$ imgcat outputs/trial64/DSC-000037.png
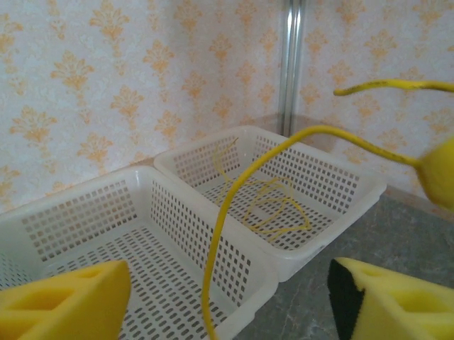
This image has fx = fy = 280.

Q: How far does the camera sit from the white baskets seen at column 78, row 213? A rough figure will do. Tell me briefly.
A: The depth is 46cm.
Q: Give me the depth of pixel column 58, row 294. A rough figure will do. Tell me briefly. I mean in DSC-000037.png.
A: Roughly 7cm from the viewpoint.
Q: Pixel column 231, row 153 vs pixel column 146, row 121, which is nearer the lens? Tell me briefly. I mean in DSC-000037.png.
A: Pretty sure it's pixel column 146, row 121.
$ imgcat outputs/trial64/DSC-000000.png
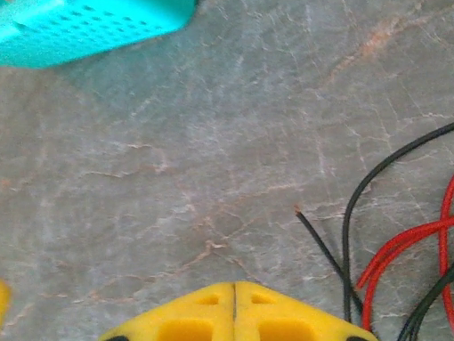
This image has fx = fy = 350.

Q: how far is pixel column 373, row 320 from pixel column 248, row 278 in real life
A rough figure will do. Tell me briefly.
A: The distance is about 7cm.
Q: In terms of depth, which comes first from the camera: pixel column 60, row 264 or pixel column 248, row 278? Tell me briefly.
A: Pixel column 248, row 278.
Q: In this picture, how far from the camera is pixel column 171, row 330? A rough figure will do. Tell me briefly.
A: Close to 7cm.
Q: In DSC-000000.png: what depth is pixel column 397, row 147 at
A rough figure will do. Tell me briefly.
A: I'd say 17cm.
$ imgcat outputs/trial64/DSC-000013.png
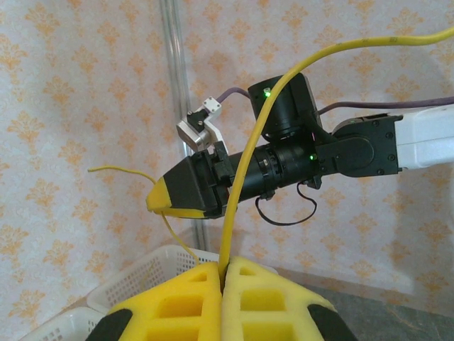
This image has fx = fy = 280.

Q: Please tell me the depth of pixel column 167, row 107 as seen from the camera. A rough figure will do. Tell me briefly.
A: 79cm or so.
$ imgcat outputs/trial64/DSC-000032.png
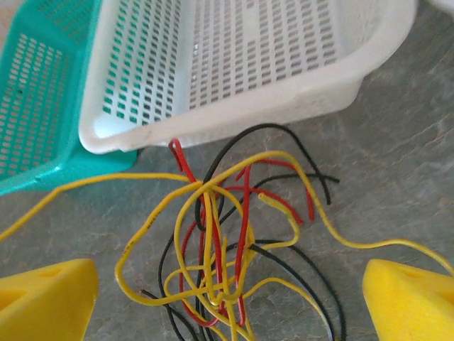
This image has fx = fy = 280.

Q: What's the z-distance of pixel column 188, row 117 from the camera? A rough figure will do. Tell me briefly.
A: The camera is 19cm from pixel column 188, row 117.
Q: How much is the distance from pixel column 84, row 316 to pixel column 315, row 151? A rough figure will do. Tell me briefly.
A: About 21cm, straight-line.
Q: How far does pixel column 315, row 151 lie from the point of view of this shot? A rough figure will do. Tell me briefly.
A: The depth is 24cm.
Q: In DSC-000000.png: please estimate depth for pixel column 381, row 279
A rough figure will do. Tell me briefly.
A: Estimated at 17cm.
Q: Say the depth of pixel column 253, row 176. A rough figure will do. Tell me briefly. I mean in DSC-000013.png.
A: The depth is 30cm.
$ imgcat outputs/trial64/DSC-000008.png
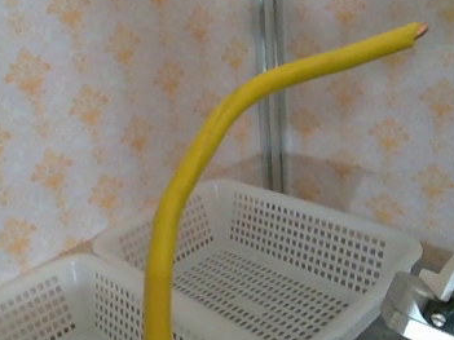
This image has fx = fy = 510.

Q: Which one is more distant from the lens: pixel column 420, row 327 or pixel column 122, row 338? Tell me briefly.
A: Pixel column 122, row 338.
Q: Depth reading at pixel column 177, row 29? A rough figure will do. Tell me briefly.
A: It's about 73cm away.
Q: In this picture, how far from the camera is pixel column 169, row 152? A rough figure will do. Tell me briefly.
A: That's 77cm.
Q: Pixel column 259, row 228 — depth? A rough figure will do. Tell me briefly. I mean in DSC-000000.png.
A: Pixel column 259, row 228 sits about 21cm away.
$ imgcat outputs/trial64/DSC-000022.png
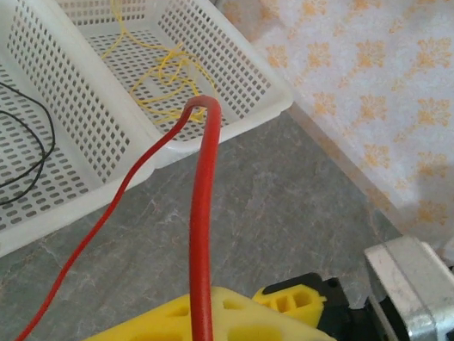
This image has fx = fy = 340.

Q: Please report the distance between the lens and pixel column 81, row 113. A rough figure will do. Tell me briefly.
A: 39cm, roughly.
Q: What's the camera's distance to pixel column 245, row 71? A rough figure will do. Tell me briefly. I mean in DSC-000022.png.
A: Estimated at 55cm.
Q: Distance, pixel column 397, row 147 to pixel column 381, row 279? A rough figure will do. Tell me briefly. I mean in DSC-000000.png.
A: About 6cm, straight-line.
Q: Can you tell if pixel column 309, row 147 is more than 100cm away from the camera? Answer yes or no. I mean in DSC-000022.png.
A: no
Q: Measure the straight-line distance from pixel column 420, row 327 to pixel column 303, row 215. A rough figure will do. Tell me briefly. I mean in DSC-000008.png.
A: Just about 49cm.
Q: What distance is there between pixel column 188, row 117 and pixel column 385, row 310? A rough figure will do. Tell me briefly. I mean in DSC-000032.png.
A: The distance is about 15cm.
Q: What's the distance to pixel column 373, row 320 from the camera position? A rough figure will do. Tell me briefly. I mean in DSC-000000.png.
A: About 17cm.
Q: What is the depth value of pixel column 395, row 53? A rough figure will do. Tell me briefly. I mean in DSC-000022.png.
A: 58cm, roughly.
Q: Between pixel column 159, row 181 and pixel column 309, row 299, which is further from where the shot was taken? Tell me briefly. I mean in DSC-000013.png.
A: My answer is pixel column 159, row 181.
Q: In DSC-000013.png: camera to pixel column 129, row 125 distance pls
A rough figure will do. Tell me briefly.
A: It's 68cm away.
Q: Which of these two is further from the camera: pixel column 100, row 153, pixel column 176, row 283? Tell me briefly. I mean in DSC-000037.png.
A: Probably pixel column 100, row 153.
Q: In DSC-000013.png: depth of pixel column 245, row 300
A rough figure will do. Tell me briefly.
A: I'd say 7cm.
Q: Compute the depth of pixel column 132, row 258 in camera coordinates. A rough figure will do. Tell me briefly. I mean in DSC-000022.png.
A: Roughly 38cm.
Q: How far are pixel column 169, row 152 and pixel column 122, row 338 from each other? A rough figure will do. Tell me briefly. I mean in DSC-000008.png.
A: Around 29cm.
